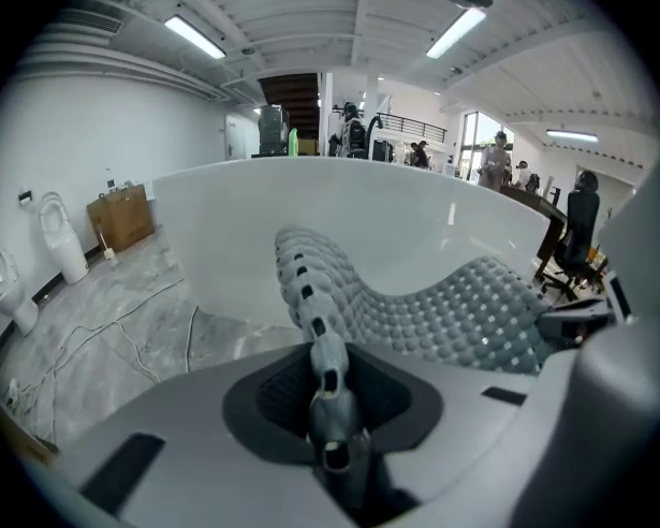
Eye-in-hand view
Prompt: Now find how far the white bathtub near (419, 232) is from the surface at (218, 261).
Response: 635mm.

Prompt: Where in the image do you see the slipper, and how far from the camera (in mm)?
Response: Slipper not found.

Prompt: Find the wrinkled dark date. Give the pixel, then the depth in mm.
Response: Not in the image.

